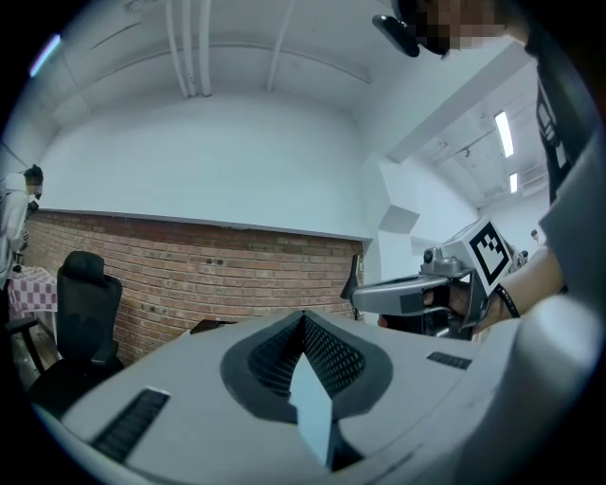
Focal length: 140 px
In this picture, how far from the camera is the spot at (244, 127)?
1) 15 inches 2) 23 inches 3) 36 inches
3) 36 inches
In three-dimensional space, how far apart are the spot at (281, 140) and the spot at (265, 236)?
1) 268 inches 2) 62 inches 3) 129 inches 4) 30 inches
4) 30 inches
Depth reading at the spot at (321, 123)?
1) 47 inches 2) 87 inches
1) 47 inches
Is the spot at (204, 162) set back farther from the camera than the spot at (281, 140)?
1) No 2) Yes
1) No
